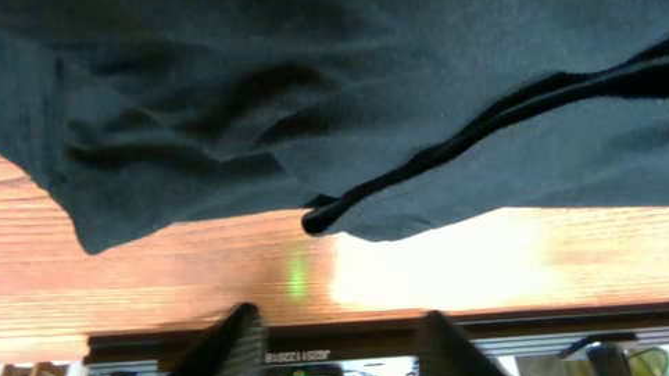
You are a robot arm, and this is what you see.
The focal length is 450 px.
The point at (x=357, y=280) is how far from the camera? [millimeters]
277 mm
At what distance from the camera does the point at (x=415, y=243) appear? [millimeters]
240 mm
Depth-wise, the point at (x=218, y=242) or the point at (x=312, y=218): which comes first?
the point at (x=312, y=218)
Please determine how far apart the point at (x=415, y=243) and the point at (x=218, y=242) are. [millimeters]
101 mm
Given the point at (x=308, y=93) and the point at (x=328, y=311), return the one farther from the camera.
the point at (x=328, y=311)
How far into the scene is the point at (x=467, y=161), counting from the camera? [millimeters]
149 mm
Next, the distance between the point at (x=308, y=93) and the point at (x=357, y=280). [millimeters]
177 mm
